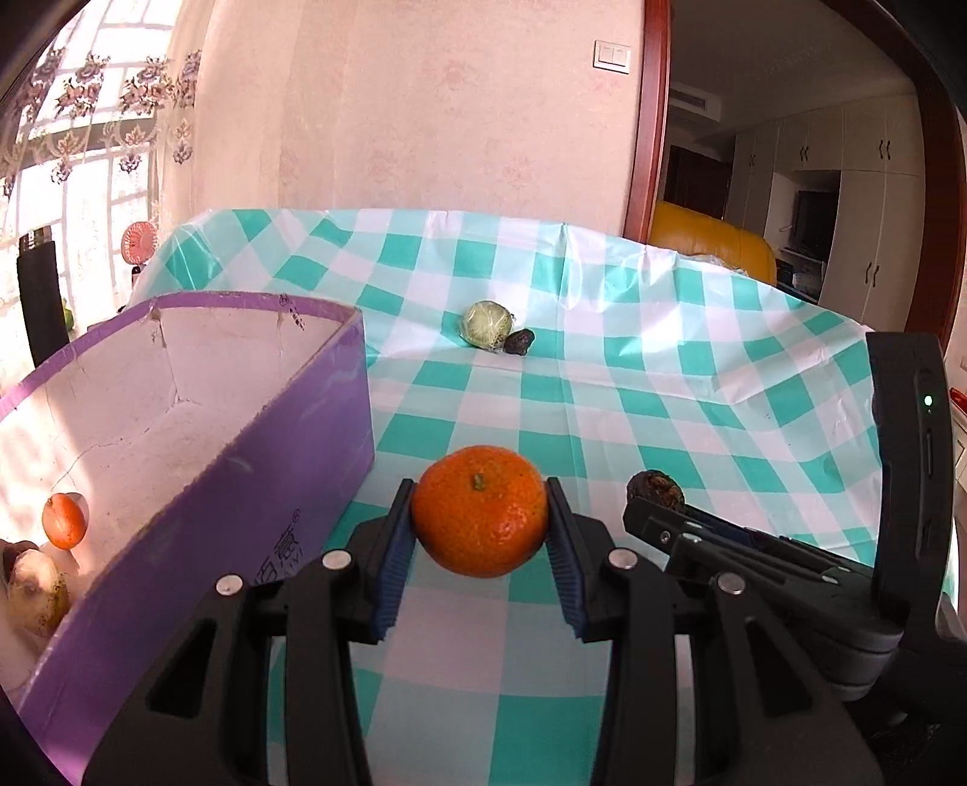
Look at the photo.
Tell me the width of the orange tangerine @ (480, 511) in the real world. Measure in m. 0.038 m
Give me the depth of the purple box @ (290, 472). Measure in m. 0.147 m
Give me the depth of the yellow seat @ (714, 244). Measure in m. 1.220 m
